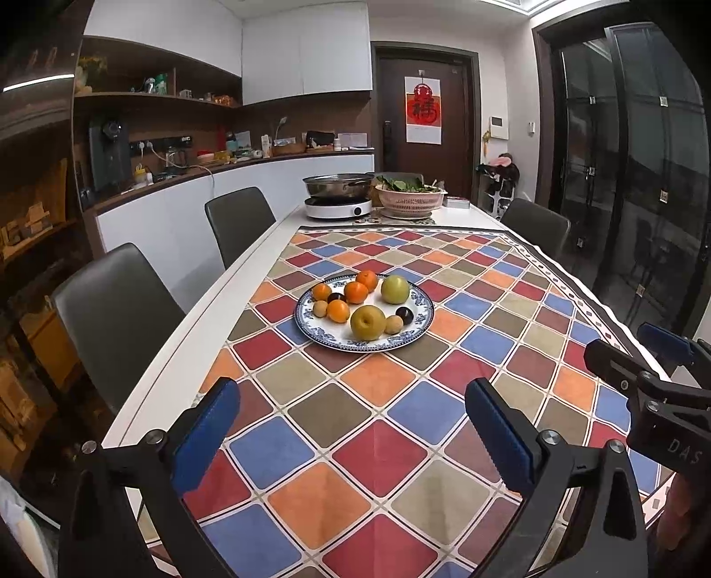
Depth comparison of the surface at (441,375) and the surface at (238,446): the farther is the surface at (441,375).
Relative to the camera, the surface at (227,522) sits at a depth of 16 cm.
The picture puts the surface at (404,506) at a depth of 18 cm.
From the camera's viewpoint, the closer of the surface at (555,198) and the surface at (403,184) is the surface at (403,184).
Seen from the camera, the surface at (448,312) lies at a depth of 43 cm.
Straight-line distance, the surface at (227,522) to the surface at (555,198): 234 cm.
distance from the surface at (441,375) to the surface at (404,506) is roughly 17 cm
